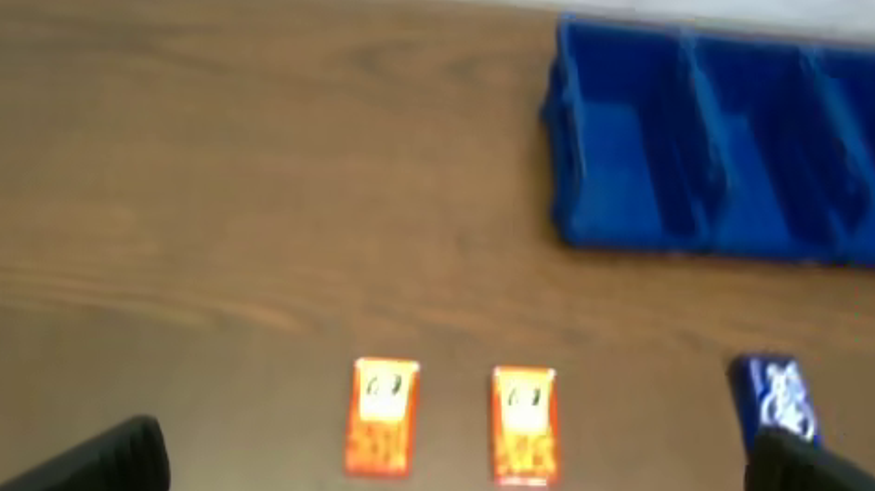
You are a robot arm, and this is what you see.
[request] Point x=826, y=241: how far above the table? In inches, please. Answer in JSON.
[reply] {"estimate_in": 1.3}
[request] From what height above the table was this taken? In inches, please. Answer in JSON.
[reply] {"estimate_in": 14.1}
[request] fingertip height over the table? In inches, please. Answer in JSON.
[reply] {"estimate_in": 10.2}
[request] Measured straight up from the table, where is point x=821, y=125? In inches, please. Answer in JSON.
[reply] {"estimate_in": 2.7}
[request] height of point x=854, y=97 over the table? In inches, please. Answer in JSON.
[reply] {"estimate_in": 1.3}
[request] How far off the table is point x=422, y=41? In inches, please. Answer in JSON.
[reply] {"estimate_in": 0.0}
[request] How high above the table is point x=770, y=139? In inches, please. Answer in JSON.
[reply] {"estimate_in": 0.8}
